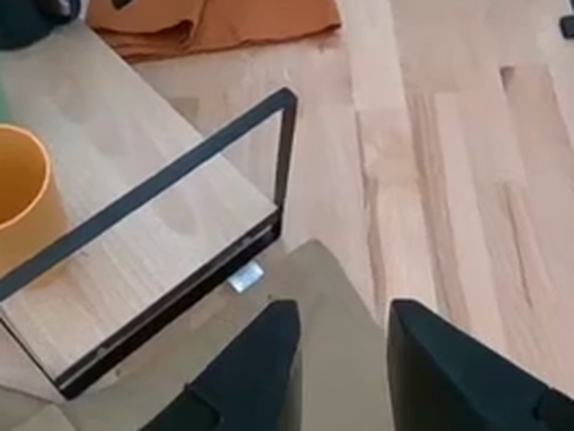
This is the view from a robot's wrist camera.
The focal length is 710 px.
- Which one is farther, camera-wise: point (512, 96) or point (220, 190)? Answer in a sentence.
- Seen from the camera, of point (512, 96) and point (220, 190) the further one is point (512, 96).
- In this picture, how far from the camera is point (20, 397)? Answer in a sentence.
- Looking through the camera, point (20, 397) is about 481mm away.
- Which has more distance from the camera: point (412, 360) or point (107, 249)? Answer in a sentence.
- Comparing point (107, 249) with point (412, 360), the object at greater depth is point (107, 249).
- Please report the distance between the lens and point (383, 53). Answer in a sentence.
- Point (383, 53) has a depth from the camera of 698mm.
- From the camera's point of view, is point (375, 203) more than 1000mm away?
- No.
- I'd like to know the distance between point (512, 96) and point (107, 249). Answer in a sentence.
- In the real scene, point (512, 96) and point (107, 249) are separated by 404mm, point to point.
